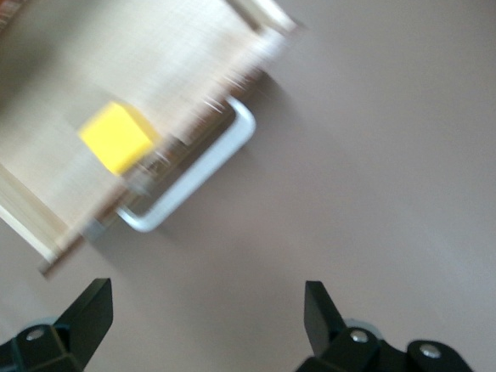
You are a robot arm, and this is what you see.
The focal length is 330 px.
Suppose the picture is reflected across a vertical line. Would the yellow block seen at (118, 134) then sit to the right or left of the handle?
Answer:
right
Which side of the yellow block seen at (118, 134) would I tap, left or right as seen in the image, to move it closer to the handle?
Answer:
left
